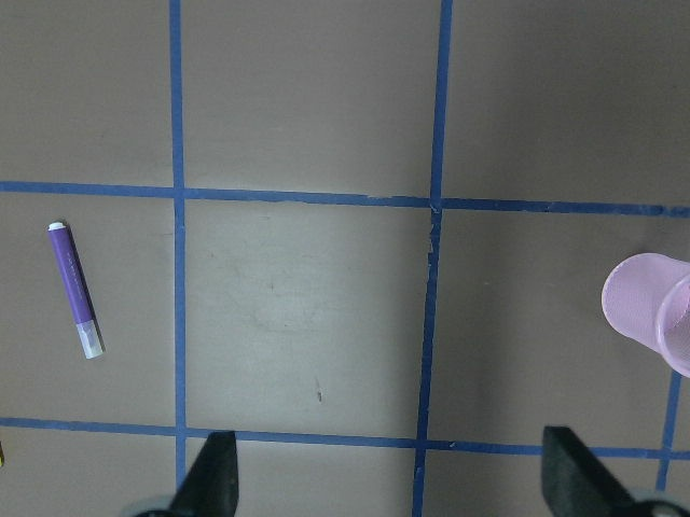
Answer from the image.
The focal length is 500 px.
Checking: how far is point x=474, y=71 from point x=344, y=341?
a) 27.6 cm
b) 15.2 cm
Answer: a) 27.6 cm
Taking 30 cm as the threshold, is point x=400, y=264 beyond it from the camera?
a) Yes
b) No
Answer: a) Yes
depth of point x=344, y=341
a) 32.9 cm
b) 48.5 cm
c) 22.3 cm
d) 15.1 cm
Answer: b) 48.5 cm
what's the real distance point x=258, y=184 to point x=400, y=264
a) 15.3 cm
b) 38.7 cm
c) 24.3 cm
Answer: a) 15.3 cm
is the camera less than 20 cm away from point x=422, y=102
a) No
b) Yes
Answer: a) No
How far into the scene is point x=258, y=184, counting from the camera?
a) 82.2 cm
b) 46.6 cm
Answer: b) 46.6 cm
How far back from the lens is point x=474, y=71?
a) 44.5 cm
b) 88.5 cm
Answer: a) 44.5 cm
